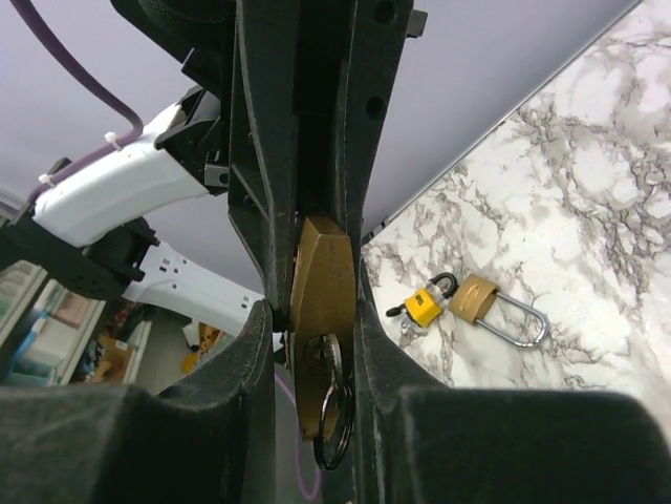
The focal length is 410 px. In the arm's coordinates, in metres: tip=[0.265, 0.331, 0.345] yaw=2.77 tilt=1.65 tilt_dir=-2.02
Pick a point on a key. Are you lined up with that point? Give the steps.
Key: at (329, 355)
Spot straight below the gripper: (321, 308)
Error right in the picture ≈ 0.011 m
Error up in the picture ≈ -0.027 m
Picture right, in the arm's axes = (cos(yaw), sin(yaw)) = (cos(2.77), sin(2.77)) = (-0.932, 0.363)
Picture up, in the arm's axes = (-sin(yaw), cos(yaw)) = (-0.363, -0.932)
Move = error right × picture right + error up × picture up = 0.011 × (-0.932, 0.363) + (-0.027) × (-0.363, -0.932) = (0.000, 0.029) m
Target = tip + move = (0.265, 0.331) + (0.000, 0.029) = (0.265, 0.360) m
Length of the move = √(0.000² + 0.029²) = 0.029 m
Lined up (within 0.02 m)? 0.029 ≥ 0.02, so no
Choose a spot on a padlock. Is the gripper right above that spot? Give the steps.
Padlock: at (323, 278)
Spot straight below the gripper: (321, 308)
Error right in the picture ≈ 0.022 m
Error up in the picture ≈ -0.013 m (measured parallel to the ground, though from here the point appears above the landing spot)
Picture right, in the arm's axes = (cos(yaw), sin(yaw)) = (cos(2.77), sin(2.77)) = (-0.932, 0.363)
Picture up, in the arm's axes = (-sin(yaw), cos(yaw)) = (-0.363, -0.932)
Move = error right × picture right + error up × picture up = 0.022 × (-0.932, 0.363) + (-0.013) × (-0.363, -0.932) = (-0.016, 0.020) m
Target = tip + move = (0.265, 0.331) + (-0.016, 0.020) = (0.249, 0.351) m
Length of the move = √((-0.016)² + 0.020²) = 0.026 m
Lined up (within 0.02 m)? 0.026 ≥ 0.02, so no
